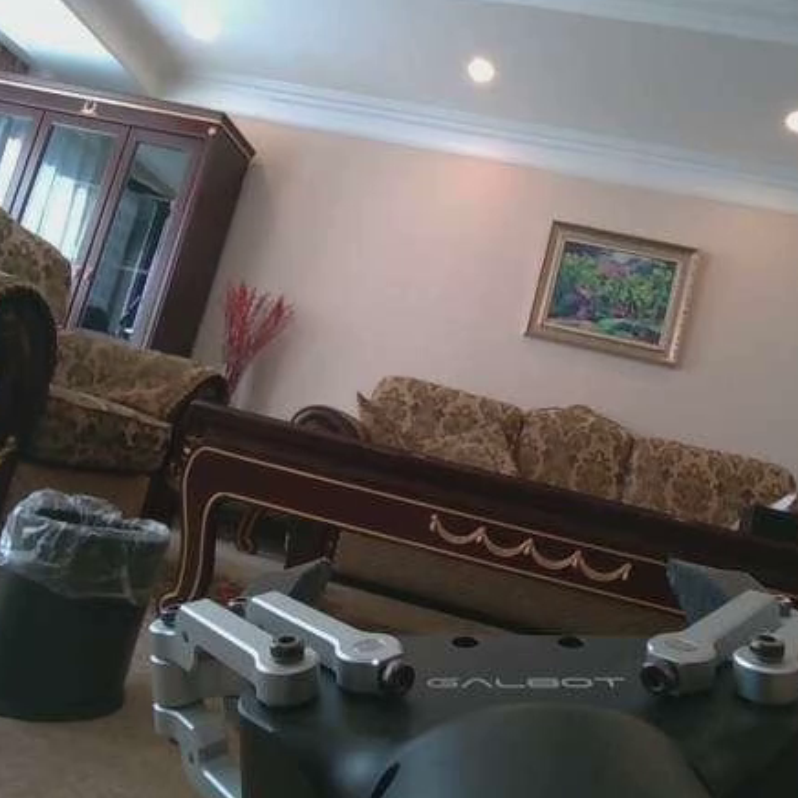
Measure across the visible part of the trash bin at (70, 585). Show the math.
True size ≈ 35.7 cm
Edge pixels: (30, 719), (97, 500)
Size in the image = sqrt((97 - 30)^2 + (719 - 500)^2) = 229 px
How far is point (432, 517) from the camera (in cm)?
163.8
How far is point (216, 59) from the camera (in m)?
4.115
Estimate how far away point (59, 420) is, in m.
1.806
